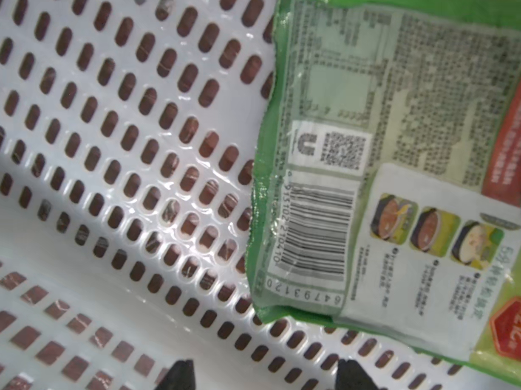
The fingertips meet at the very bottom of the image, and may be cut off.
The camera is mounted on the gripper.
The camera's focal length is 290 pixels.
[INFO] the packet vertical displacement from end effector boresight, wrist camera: up: 4 cm
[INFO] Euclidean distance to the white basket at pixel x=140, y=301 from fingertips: 7 cm
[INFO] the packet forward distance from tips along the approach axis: 4 cm
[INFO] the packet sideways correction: right: 7 cm
